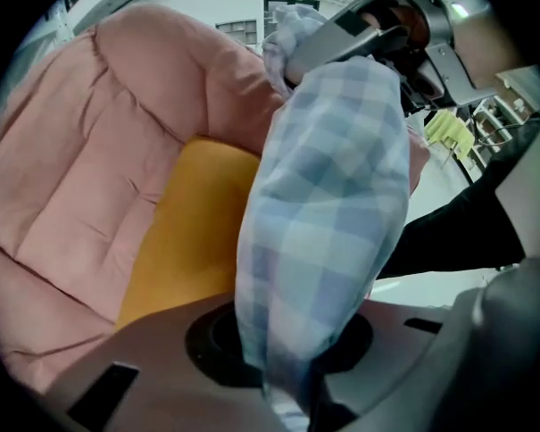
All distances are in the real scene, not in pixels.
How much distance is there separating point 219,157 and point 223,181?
0.118 feet

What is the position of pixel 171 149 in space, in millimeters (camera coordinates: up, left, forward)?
(117, 173, 194)

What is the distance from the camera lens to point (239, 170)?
0.16 metres

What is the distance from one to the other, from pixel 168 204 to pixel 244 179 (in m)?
0.10

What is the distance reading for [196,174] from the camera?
0.14m

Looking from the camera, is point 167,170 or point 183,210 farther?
point 167,170

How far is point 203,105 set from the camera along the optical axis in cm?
17.5

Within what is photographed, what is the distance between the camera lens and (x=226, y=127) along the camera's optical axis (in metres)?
0.19

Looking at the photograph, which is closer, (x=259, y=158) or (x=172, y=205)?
(x=172, y=205)

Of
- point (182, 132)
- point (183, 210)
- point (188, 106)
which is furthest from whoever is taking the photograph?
point (182, 132)

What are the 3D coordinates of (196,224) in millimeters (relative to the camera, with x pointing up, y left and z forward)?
(-9, 77, 132)

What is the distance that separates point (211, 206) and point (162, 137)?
0.18 m

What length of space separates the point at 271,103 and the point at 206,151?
0.367 feet

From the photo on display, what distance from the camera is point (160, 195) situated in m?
0.20

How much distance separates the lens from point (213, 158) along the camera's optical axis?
15.4cm

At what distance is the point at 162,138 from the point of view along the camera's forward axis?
0.18m

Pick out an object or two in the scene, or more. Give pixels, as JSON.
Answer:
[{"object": "cloth", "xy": [328, 192]}]

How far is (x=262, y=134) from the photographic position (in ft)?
0.61
